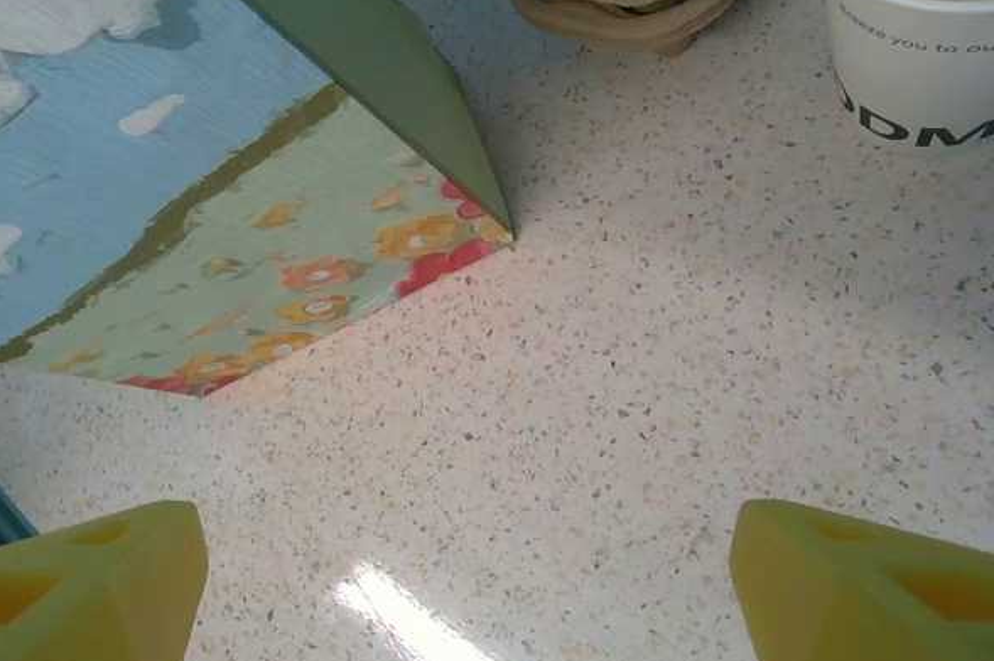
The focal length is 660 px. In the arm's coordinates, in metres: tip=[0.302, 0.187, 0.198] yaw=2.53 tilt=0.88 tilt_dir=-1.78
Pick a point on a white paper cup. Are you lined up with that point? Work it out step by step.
White paper cup: at (913, 58)
Where the gripper would land if lowered straight down: (677, 518)
Offset right in the picture ≈ 0.091 m
Offset up in the picture ≈ 0.121 m
Picture right, in the arm's axes = (cos(yaw), sin(yaw)) = (cos(2.53), sin(2.53)) = (-0.819, 0.574)
Picture up, in the arm's axes = (-sin(yaw), cos(yaw)) = (-0.574, -0.819)
Move = offset right * picture right + offset up * picture up = 0.091 * (-0.819, 0.574) + 0.121 * (-0.574, -0.819) = (-0.144, -0.047) m
New position = tip + move = (0.302, 0.187) + (-0.144, -0.047) = (0.158, 0.140) m
Distance to move = sqrt((-0.144)^2 + (-0.047)^2) = 0.151 m
Lined up (within 0.02 m)? 0.151 >= 0.02, so no
